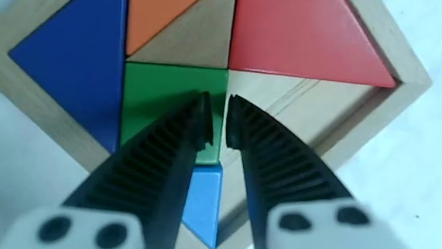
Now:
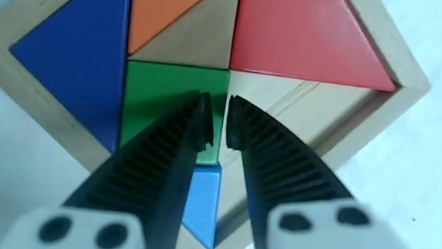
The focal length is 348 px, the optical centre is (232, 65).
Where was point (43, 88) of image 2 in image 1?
[43, 91]
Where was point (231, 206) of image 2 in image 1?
[232, 206]
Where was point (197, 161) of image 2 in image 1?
[197, 161]
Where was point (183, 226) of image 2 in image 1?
[183, 226]
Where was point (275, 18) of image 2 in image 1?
[272, 16]
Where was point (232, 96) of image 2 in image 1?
[232, 95]
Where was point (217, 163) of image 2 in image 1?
[217, 162]
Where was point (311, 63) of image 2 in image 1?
[310, 61]
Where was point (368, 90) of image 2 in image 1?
[369, 87]
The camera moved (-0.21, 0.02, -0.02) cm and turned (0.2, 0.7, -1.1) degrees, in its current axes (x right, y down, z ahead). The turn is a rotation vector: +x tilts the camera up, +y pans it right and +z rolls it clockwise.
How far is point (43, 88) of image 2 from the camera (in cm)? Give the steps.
Match in image 1: (43, 91)
Lens distortion: small
Without the rotation = (43, 91) rotated by (-0.2, -0.7, 1.1) degrees = (37, 89)
Disparity in x = 37 - 43 = -6 px, too small to triangulate
Depth ≈ 11.3 cm
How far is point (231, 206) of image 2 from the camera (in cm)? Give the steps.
Match in image 1: (232, 206)
Lens distortion: small
Without the rotation = (232, 206) rotated by (-0.2, -0.7, 1.1) degrees = (225, 207)
Disparity in x = 225 - 231 = -6 px, too small to triangulate
Depth ≈ 14.2 cm
